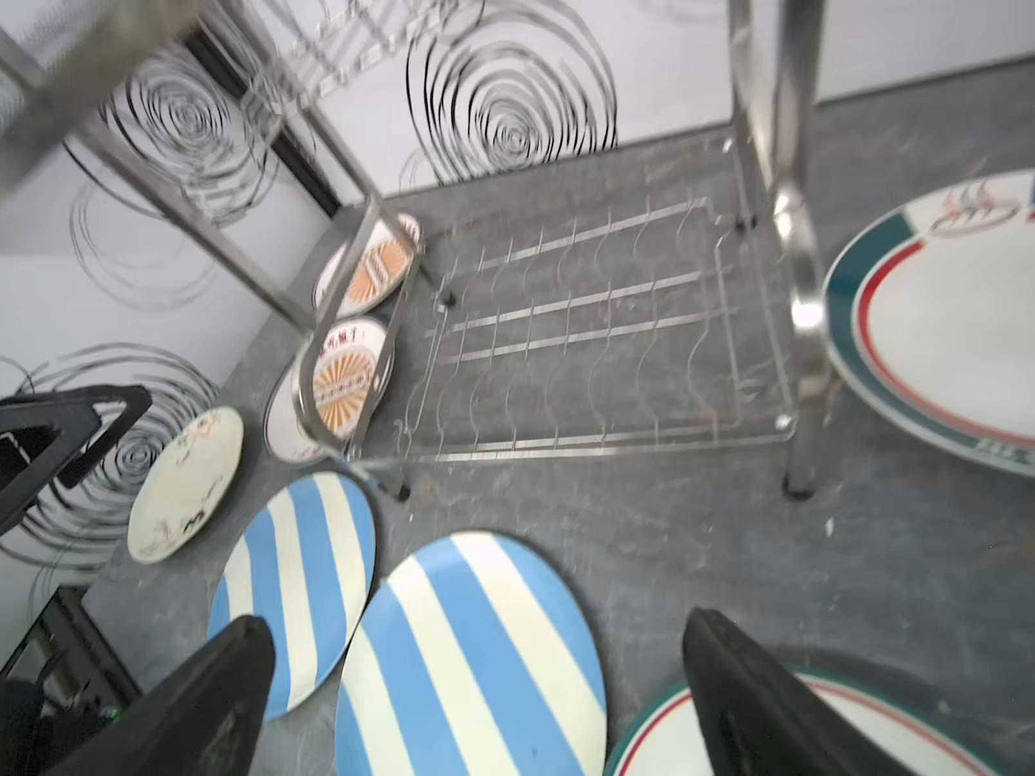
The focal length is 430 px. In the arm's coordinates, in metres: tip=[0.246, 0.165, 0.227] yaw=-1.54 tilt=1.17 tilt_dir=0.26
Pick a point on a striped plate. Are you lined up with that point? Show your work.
Striped plate: pixel (471, 688)
Going straight down, the gripper lands at: (656, 694)
Error right in the picture: about -0.122 m
Error up in the picture: about 0.009 m
Picture right, in the arm's axes = (cos(yaw), sin(yaw)) = (cos(-1.54), sin(-1.54)) = (0.031, -1.000)
Picture up, in the arm's axes = (-sin(yaw), cos(yaw)) = (1.000, 0.031)
Move = error right * picture right + error up * picture up = -0.122 * (0.031, -1.000) + 0.009 * (1.000, 0.031) = (0.005, 0.122) m
New position = tip + move = (0.246, 0.165) + (0.005, 0.122) = (0.251, 0.287) m
Length of the move = sqrt(0.005^2 + 0.122^2) = 0.122 m
Lined up (within 0.02 m)? 0.122 >= 0.02, so no
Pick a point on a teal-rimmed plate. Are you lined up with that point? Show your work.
Teal-rimmed plate: pixel (971, 286)
Going straight down, the gripper lands at: (656, 694)
Error right in the picture: about 0.241 m
Error up in the picture: about 0.191 m
Picture right, in the arm's axes = (cos(yaw), sin(yaw)) = (cos(-1.54), sin(-1.54)) = (0.031, -1.000)
Picture up, in the arm's axes = (-sin(yaw), cos(yaw)) = (1.000, 0.031)
Move = error right * picture right + error up * picture up = 0.241 * (0.031, -1.000) + 0.191 * (1.000, 0.031) = (0.198, -0.235) m
New position = tip + move = (0.246, 0.165) + (0.198, -0.235) = (0.444, -0.070) m
Length of the move = sqrt(0.198^2 + (-0.235)^2) = 0.307 m
Lined up (within 0.02 m)? 0.307 >= 0.02, so no
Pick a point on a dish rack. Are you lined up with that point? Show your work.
Dish rack: pixel (596, 337)
Going straight down, the gripper lands at: (656, 694)
Error right in the picture: about 0.011 m (measured in the arm's xy plane; from this camera angle, the point appears left of the landing spot)
Error up in the picture: about 0.257 m
Picture right, in the arm's axes = (cos(yaw), sin(yaw)) = (cos(-1.54), sin(-1.54)) = (0.031, -1.000)
Picture up, in the arm's axes = (-sin(yaw), cos(yaw)) = (1.000, 0.031)
Move = error right * picture right + error up * picture up = 0.011 * (0.031, -1.000) + 0.257 * (1.000, 0.031) = (0.257, -0.003) m
New position = tip + move = (0.246, 0.165) + (0.257, -0.003) = (0.503, 0.162) m
Length of the move = sqrt(0.257^2 + (-0.003)^2) = 0.257 m
Lined up (within 0.02 m)? 0.257 >= 0.02, so no
